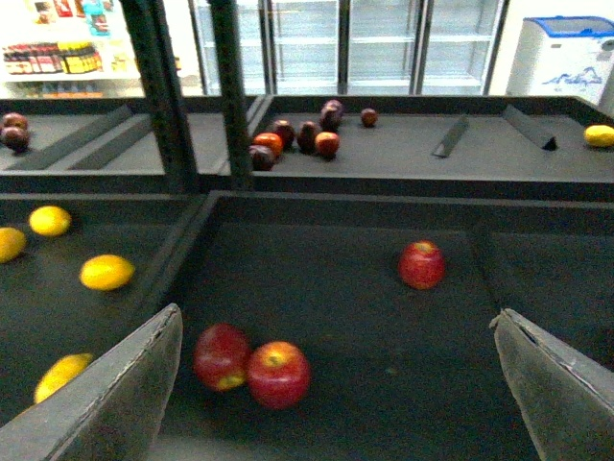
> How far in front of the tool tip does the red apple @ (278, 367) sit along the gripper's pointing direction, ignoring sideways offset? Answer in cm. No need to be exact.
About 26 centimeters
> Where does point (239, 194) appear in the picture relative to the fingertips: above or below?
Above
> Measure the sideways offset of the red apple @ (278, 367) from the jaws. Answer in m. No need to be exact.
0.05 meters to the left
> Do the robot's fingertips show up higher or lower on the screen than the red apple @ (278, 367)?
Higher
